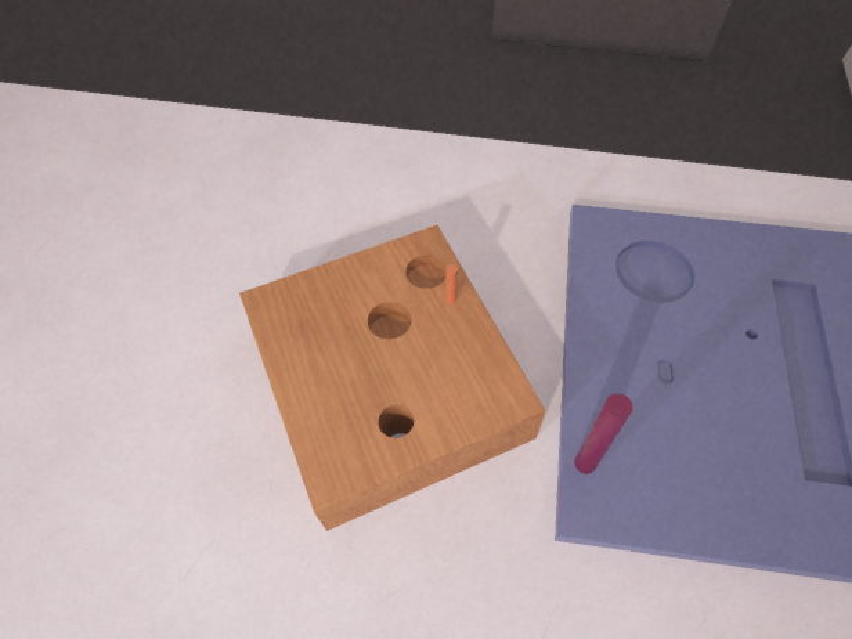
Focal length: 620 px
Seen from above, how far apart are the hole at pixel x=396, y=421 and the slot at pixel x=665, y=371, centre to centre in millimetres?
149
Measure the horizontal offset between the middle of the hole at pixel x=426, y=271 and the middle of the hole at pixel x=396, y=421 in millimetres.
88
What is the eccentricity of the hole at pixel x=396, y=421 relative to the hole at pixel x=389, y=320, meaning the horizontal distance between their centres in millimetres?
57
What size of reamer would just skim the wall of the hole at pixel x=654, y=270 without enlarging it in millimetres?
46
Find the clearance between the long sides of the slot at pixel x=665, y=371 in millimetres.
8
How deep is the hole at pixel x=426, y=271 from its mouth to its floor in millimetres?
9
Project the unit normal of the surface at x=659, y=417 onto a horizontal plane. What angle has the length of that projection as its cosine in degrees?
90
